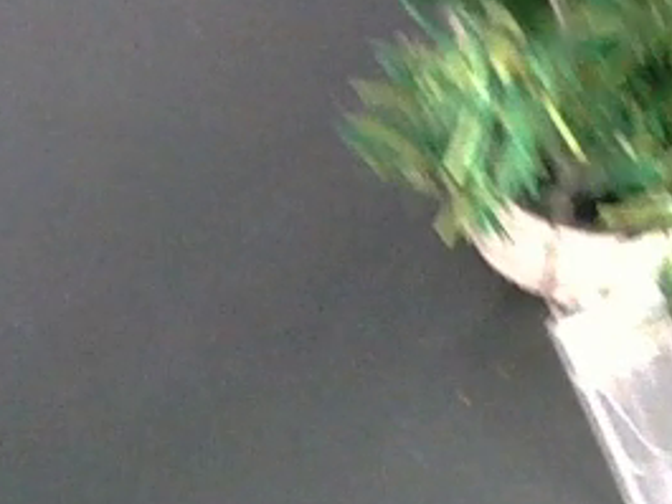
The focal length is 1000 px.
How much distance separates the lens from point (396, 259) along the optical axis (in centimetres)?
36.7

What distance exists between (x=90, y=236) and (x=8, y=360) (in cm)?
5.2

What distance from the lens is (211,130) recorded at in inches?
15.60

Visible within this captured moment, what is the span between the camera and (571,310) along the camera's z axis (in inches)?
13.61

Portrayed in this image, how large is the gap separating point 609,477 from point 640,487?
0.011 metres

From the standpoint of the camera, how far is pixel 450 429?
339 mm

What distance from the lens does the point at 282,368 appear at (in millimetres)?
352

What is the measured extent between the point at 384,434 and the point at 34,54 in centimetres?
21.6

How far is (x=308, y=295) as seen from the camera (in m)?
0.363

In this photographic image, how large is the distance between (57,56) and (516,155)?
28.5 centimetres

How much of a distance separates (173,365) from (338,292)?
6.2 cm

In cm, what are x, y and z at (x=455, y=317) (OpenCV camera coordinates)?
(4.2, 2.3, 35.6)

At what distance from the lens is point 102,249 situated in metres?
0.377

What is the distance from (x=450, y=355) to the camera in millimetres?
350

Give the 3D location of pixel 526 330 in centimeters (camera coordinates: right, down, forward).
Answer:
(6.7, 2.7, 35.2)

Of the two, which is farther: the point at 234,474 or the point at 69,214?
the point at 69,214

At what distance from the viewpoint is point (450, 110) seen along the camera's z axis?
6.91 inches

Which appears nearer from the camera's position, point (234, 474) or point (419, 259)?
point (234, 474)

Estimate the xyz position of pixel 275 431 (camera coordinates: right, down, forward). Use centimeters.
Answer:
(-2.0, 5.9, 34.3)

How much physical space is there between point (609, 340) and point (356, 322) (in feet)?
0.288
